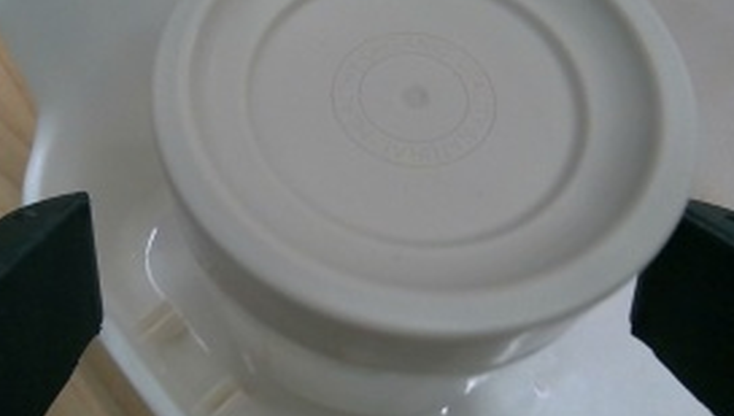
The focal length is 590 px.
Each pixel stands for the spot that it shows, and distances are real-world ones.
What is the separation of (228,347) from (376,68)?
0.092 m

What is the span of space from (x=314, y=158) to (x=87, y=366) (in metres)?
0.105

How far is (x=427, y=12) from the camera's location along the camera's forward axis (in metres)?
0.097

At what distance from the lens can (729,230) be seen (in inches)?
3.13

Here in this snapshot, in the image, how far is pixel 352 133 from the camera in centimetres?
8.6

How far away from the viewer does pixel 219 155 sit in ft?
0.260

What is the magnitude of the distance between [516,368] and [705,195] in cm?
6.7

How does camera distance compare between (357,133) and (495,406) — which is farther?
(495,406)

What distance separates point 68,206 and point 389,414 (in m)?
0.098

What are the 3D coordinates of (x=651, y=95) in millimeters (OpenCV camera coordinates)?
(40, -16, 86)

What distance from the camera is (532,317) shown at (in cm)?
7.2

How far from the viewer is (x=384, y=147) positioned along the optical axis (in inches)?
3.37

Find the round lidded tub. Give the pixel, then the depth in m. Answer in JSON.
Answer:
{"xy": [416, 114], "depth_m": 0.089}

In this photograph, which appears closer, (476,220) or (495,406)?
(476,220)

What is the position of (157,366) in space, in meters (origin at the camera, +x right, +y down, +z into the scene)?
(-0.054, 0.041, 0.148)

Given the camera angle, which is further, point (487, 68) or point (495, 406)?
point (495, 406)

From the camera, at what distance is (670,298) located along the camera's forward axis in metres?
0.088

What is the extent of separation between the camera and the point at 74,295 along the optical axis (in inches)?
3.12
